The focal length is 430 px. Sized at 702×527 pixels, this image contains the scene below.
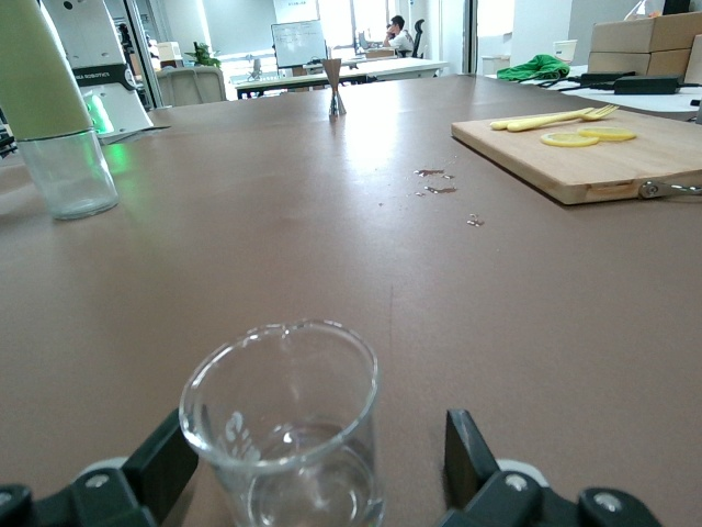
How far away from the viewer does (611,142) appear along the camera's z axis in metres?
0.440

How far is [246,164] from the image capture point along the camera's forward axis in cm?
59.5

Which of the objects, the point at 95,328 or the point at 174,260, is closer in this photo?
the point at 95,328

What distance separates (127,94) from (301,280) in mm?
885

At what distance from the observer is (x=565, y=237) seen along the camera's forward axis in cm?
29.1

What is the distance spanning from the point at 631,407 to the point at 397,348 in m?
0.096

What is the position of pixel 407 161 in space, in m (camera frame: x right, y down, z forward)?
(0.065, -0.126, 0.519)

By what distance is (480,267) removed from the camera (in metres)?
0.266

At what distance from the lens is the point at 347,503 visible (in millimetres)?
131

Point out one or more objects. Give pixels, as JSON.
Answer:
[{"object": "beaker", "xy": [284, 428]}]

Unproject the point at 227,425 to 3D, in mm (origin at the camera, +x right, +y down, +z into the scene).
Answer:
(-45, 57, 150)

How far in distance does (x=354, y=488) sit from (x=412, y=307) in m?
0.114

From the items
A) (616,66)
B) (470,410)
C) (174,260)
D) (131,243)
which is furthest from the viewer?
(616,66)

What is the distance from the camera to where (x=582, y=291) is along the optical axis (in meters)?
0.231

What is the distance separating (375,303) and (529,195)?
20.8cm

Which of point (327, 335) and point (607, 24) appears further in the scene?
point (607, 24)

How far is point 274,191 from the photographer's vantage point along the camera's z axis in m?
0.459

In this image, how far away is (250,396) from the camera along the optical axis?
15.9 centimetres
